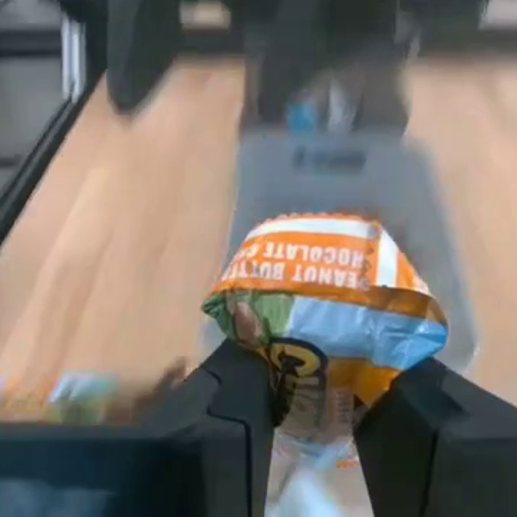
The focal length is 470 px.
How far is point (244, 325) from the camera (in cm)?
8.0
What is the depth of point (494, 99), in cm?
53.8
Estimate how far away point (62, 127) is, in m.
0.517
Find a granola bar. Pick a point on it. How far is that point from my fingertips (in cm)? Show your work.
Where the fingertips would meet: at (313, 338), depth ≈ 10.9 cm
Granola bar: at (322, 323), depth ≈ 7.4 cm
Ahead = object depth − fingertip depth = 7.4 − 10.9 = -3.5 cm
Right of the fingertips ≈ -0.2 cm
Down from the fingertips ≈ -0.8 cm
Total distance = √(ahead² + right² + down²) = √((-3.5)² + (-0.2)² + (-0.8)²) = 3.6 cm
